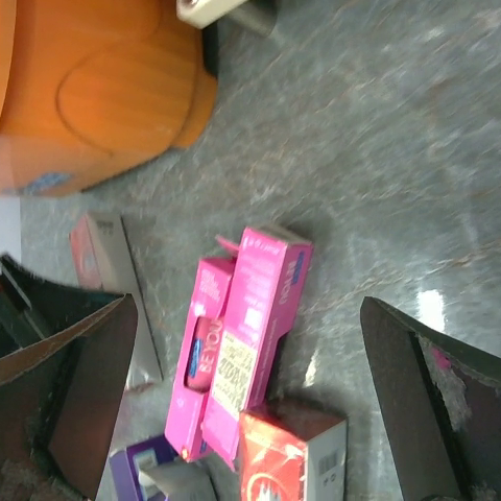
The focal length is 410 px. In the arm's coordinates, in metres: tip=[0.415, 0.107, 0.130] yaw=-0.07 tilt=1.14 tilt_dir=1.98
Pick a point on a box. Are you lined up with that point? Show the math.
Box: pixel (293, 444)
Where the gripper would land if lowered straight down: (395, 297)
Error right in the image ≈ -0.044 m
Error up in the image ≈ -0.082 m
Image right, in the arm's axes = (cos(yaw), sin(yaw)) = (cos(-0.07), sin(-0.07)) = (0.998, -0.070)
Image up, in the arm's axes = (-sin(yaw), cos(yaw)) = (0.070, 0.998)
Move = error right * image right + error up * image up = -0.044 * (0.998, -0.070) + (-0.082) * (0.070, 0.998) = (-0.050, -0.079) m
Goal = tip + move = (0.415, 0.107) + (-0.050, -0.079) = (0.365, 0.028) m
Distance to move = sqrt((-0.050)^2 + (-0.079)^2) = 0.093 m
Lined up (within 0.02 m)? 0.093 >= 0.02, so no
